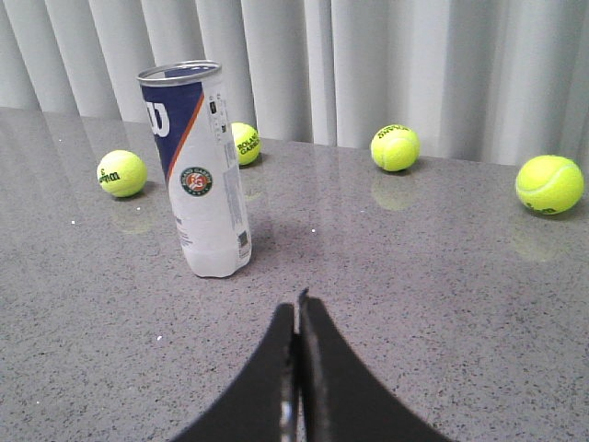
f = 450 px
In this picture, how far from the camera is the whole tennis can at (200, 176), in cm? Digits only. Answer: 41.0
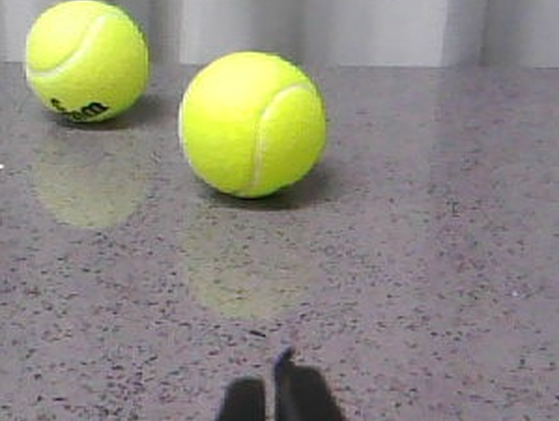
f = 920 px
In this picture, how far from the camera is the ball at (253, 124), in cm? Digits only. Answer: 39.8
